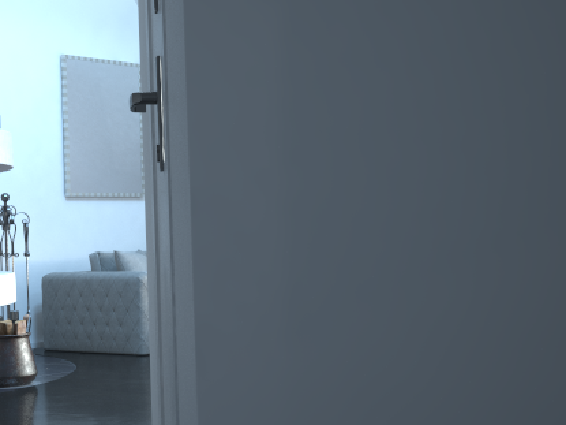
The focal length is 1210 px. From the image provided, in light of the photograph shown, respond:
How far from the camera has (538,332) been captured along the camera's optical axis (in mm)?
1302

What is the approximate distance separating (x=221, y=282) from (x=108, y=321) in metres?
7.54

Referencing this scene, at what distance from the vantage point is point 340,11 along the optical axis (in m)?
1.44

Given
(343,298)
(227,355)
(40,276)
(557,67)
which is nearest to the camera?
(557,67)

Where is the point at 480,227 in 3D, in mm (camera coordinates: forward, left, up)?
(1339, -212, -16)

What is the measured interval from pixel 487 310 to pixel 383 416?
0.60 ft

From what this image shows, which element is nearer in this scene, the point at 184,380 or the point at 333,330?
the point at 333,330

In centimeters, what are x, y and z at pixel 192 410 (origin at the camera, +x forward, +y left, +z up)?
(167, 12, -27)

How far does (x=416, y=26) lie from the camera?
54.4 inches

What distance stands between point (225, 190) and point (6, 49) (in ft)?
27.3

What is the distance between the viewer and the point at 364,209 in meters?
1.42

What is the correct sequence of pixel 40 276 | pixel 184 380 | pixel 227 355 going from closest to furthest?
pixel 227 355
pixel 184 380
pixel 40 276

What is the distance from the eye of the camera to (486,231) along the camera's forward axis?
1336 millimetres

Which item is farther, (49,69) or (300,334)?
(49,69)

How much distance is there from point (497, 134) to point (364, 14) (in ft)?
0.72

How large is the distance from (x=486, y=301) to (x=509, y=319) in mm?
32

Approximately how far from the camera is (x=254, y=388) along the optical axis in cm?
152

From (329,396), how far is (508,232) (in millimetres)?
301

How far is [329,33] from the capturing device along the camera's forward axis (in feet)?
4.76

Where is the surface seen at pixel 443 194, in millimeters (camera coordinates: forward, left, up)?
(1364, -177, 20)

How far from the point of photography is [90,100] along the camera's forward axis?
33.5 feet

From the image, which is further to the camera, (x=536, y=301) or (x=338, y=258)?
(x=338, y=258)

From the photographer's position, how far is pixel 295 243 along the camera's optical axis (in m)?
1.48
